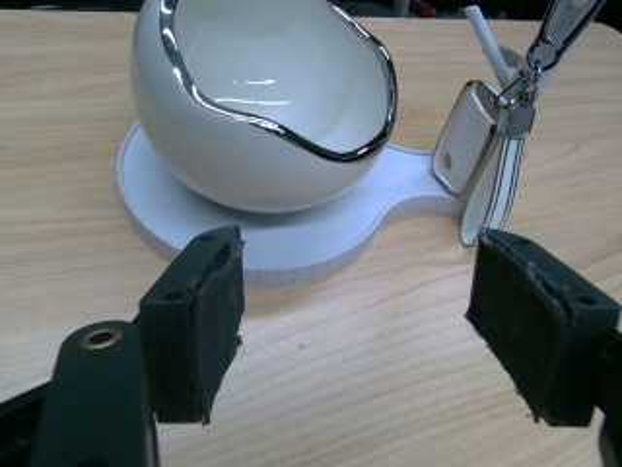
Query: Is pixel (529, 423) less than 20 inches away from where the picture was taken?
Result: Yes.
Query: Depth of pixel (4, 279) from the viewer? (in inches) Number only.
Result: 8
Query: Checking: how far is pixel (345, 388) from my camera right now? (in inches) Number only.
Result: 8
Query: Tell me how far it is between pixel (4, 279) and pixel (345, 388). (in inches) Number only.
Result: 7
